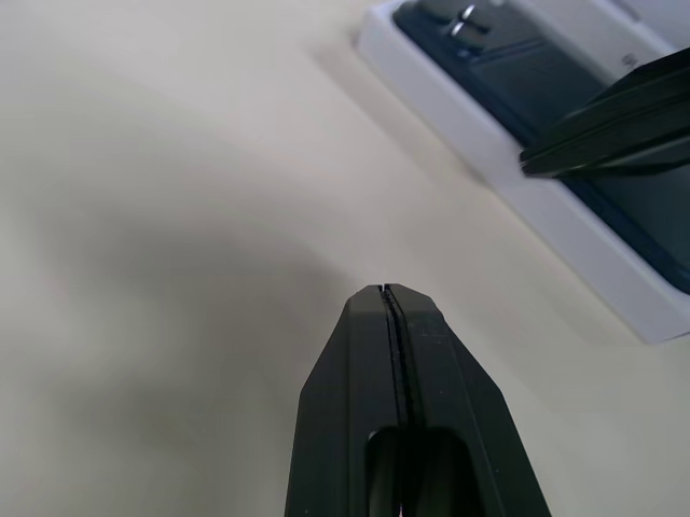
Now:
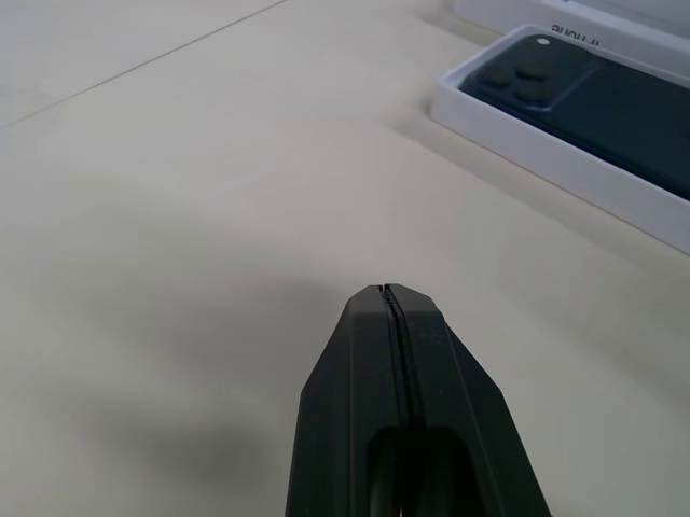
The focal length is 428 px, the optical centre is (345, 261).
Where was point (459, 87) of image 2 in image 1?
moved
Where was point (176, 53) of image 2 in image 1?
out of view
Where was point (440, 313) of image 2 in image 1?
on the gripper
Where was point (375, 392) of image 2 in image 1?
on the gripper
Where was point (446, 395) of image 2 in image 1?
on the gripper
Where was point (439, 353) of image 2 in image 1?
on the gripper
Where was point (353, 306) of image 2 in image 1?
on the gripper
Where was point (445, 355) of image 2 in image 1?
on the gripper
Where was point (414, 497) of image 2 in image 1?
on the gripper
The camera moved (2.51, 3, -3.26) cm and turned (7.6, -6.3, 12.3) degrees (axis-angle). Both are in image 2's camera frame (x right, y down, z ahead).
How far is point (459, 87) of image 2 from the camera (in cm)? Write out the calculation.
Same point in image 1: it moved, so can't triangulate
Depth ≈ 19.7 cm
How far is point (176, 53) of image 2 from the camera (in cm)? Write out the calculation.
Same point in image 1: out of view, so can't triangulate
Depth ≈ 23.4 cm
